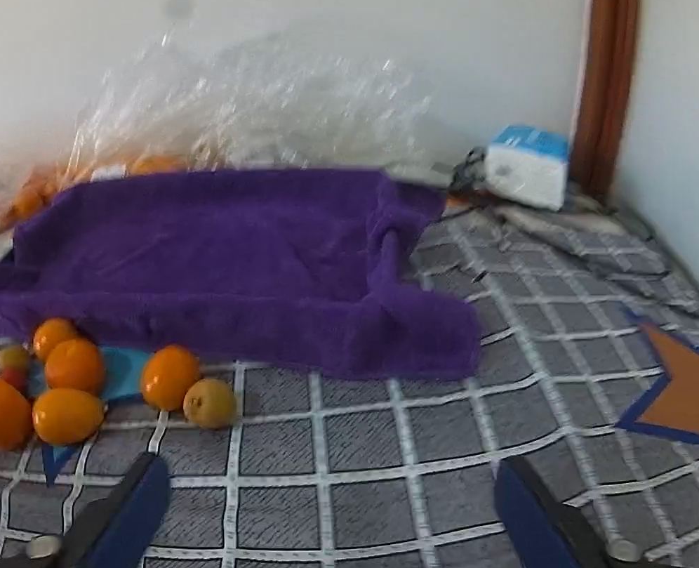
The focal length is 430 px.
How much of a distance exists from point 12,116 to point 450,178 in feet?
1.975

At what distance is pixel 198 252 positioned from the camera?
33.4cm

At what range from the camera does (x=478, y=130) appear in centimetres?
55.6

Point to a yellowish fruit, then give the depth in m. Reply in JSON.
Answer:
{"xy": [209, 402], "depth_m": 0.199}

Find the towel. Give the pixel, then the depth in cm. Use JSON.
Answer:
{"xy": [225, 269], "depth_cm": 31.4}

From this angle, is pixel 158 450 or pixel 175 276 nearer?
pixel 158 450

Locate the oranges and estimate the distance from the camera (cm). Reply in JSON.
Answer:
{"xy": [1, 413], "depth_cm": 16.9}

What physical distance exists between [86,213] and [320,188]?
0.243m

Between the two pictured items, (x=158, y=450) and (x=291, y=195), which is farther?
(x=291, y=195)

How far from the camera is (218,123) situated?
46.6 centimetres

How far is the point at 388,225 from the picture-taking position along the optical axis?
0.977 feet

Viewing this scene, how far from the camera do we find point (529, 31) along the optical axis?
480mm

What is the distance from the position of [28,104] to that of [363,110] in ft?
1.506

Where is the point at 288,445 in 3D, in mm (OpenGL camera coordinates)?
(-30, -78, -199)

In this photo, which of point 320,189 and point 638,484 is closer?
point 638,484

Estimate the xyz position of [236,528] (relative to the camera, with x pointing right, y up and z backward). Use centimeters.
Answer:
(-4.9, -10.5, -16.1)

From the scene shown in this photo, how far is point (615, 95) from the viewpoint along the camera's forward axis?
48.1 centimetres

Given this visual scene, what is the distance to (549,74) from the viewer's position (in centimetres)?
51.5

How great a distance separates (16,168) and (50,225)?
0.182m

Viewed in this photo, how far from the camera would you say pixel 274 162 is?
0.425 m
